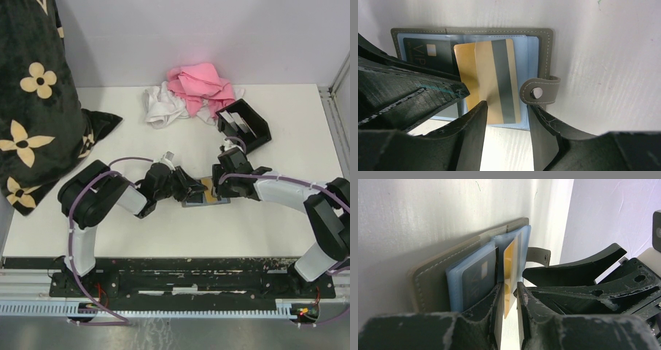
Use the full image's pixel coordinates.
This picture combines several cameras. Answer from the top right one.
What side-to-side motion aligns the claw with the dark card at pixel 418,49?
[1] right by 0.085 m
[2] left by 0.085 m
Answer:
2
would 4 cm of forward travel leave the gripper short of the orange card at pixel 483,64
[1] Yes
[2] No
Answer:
2
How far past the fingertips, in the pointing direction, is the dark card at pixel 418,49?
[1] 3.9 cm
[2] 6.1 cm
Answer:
1
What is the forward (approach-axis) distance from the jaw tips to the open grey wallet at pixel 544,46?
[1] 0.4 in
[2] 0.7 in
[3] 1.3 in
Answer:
3
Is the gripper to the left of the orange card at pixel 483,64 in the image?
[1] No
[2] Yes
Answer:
1
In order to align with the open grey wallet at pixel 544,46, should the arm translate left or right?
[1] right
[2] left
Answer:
1
